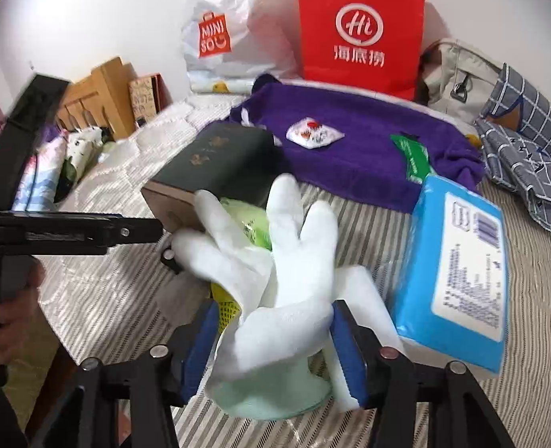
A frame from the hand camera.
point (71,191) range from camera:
76.3 cm.
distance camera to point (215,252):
15.1 cm.
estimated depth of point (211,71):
45.2 cm.
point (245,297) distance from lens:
12.5 cm.
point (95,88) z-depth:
68.3 cm.
